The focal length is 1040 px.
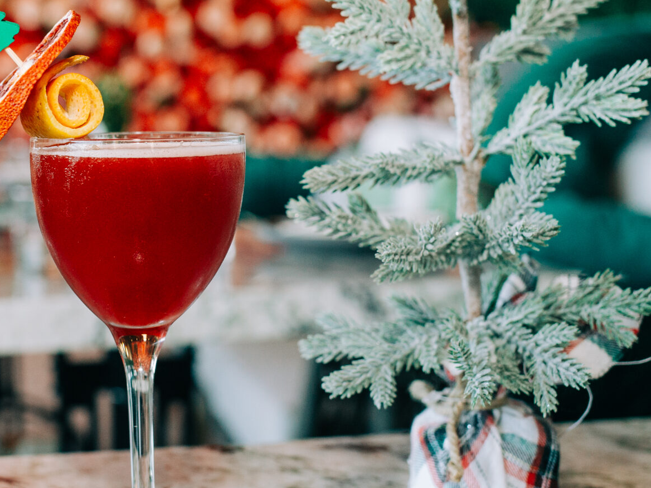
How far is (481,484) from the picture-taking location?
2.09 feet

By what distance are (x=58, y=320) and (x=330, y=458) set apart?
0.65m

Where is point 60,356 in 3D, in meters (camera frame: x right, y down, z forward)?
(-0.51, 0.22, 1.96)

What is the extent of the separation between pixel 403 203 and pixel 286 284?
21.0 inches

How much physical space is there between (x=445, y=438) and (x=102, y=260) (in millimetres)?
237

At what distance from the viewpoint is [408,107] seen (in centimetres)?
474

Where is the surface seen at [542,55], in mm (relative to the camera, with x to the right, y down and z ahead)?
(134, -118, 674)

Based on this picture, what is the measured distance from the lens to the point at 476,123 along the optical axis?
655 millimetres

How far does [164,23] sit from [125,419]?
2.91m

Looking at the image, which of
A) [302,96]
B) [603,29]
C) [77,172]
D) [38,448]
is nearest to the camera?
[77,172]

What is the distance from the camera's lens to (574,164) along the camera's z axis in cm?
206

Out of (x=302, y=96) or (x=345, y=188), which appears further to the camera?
(x=302, y=96)

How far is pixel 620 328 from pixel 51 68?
356 mm

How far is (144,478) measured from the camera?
1.81 feet

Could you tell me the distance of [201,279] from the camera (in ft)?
1.93

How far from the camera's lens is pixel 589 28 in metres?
3.08

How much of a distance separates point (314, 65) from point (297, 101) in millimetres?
174

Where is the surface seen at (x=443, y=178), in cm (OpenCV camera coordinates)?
(7, -4, 67)

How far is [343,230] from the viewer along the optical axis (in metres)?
0.64

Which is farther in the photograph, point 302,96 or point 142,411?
point 302,96

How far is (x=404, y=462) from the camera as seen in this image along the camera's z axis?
2.52ft

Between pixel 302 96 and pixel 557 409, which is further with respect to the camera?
pixel 302 96

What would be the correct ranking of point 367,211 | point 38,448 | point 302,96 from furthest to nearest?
point 302,96
point 38,448
point 367,211
